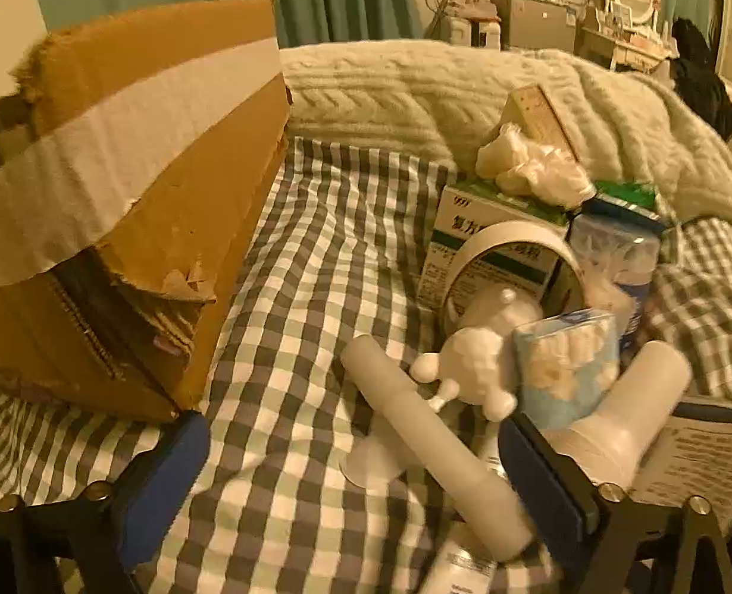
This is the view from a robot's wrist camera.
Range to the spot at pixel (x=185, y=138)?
The camera is 4 in from the spot at pixel (x=185, y=138).
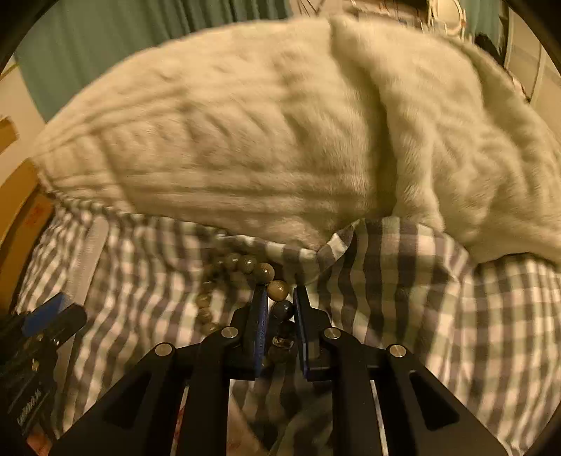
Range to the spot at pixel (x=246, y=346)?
The camera is 3 in from the spot at pixel (x=246, y=346).
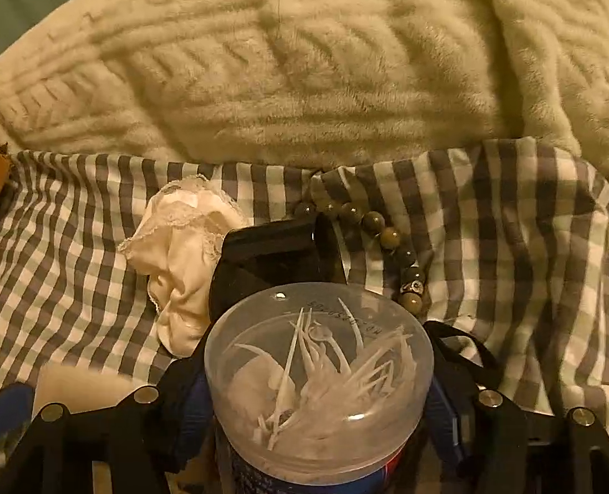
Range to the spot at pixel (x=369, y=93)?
The camera is 5 in from the spot at pixel (x=369, y=93).
